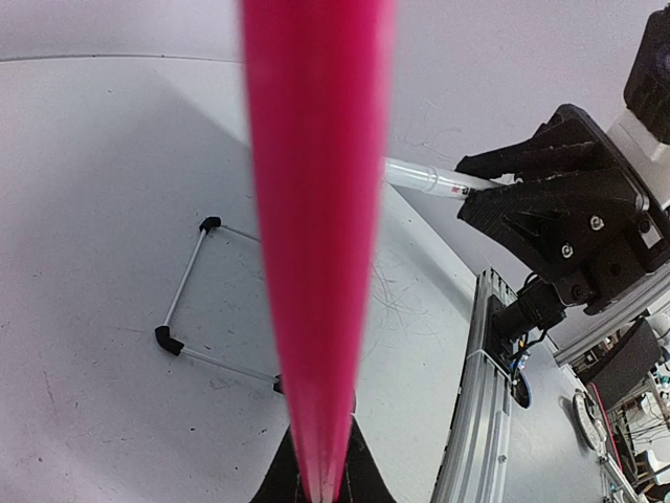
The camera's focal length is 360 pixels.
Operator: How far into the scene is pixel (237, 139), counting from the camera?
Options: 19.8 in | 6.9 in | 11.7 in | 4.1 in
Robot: 19.8 in
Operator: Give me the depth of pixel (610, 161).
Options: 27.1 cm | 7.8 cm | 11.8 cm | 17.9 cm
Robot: 11.8 cm
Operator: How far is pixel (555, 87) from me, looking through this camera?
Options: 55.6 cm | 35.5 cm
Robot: 55.6 cm
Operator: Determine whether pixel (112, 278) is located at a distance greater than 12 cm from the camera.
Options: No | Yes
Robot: Yes
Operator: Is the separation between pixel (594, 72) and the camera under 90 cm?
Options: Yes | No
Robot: Yes
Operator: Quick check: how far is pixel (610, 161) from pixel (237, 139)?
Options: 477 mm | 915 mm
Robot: 477 mm
